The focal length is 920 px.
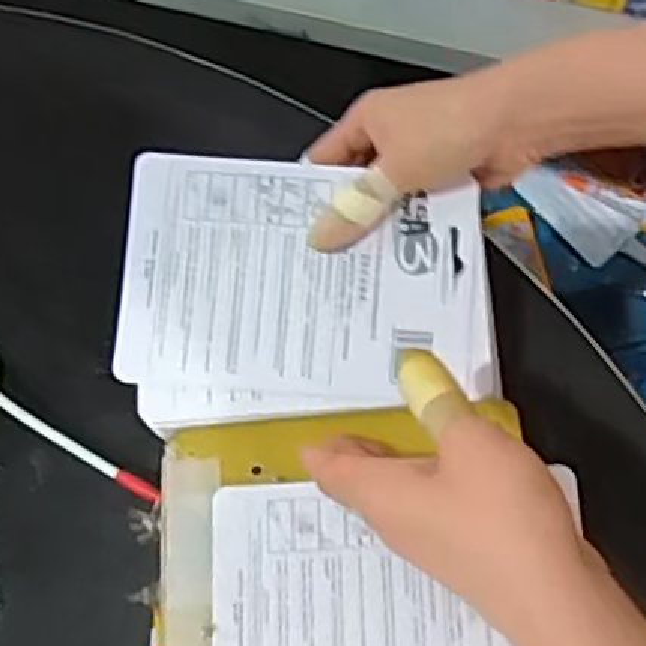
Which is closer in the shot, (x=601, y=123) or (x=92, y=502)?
(x=601, y=123)

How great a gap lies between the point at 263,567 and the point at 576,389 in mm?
191

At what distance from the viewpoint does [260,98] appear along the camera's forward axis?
583 millimetres

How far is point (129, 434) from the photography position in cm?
47.8

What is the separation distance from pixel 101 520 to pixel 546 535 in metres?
0.271

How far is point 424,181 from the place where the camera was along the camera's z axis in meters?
0.443

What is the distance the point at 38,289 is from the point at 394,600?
0.881 feet

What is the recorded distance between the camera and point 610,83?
1.300ft

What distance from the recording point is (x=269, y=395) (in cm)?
43.4

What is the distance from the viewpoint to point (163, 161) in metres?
0.464

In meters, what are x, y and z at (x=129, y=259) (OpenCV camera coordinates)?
(-0.091, -0.030, 0.456)

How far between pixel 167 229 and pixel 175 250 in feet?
0.037

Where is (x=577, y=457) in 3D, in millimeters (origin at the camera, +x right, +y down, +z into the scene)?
(134, 71, 470)

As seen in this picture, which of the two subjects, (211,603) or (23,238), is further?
(23,238)

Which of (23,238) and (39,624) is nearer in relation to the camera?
(39,624)

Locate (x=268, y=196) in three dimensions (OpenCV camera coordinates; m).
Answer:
(-0.025, -0.060, 0.454)

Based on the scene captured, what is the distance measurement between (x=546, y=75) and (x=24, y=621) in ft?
1.163

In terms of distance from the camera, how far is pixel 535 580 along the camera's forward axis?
0.277 meters

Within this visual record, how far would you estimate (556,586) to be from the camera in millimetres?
275

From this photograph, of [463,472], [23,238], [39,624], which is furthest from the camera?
[23,238]

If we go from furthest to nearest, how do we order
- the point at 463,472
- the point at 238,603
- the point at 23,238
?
the point at 23,238 > the point at 238,603 > the point at 463,472

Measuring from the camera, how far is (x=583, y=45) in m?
0.396
